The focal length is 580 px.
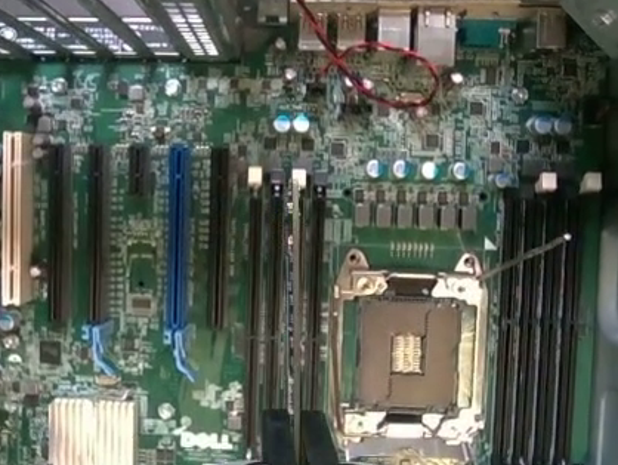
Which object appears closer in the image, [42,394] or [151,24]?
[151,24]

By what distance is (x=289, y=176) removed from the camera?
0.948 feet

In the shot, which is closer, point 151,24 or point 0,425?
point 151,24

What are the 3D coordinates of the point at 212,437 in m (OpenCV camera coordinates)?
(-0.050, 0.106, 0.301)

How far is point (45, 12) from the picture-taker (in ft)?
0.665

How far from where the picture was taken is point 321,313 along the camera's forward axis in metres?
0.297

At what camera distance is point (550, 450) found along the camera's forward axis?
0.306 metres

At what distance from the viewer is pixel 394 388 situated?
0.989 feet

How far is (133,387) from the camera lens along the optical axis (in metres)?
0.297

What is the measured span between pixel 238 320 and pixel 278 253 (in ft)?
0.131

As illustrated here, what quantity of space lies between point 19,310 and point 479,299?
0.235 metres

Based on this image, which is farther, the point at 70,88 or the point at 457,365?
the point at 457,365

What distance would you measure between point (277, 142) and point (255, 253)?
0.056 meters

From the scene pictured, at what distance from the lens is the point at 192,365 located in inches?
11.70

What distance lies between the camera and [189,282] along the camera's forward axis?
0.293 metres

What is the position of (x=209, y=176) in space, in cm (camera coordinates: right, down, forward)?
(-5.1, -2.8, 29.0)

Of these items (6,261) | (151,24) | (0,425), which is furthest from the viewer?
(0,425)

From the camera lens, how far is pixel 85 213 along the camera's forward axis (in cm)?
28.8

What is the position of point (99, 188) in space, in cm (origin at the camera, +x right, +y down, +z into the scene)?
(-10.3, -2.1, 27.8)

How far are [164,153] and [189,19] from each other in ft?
0.300

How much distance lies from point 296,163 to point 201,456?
159 mm

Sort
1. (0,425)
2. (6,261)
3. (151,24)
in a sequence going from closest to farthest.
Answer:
1. (151,24)
2. (6,261)
3. (0,425)

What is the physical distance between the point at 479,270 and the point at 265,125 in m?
0.128
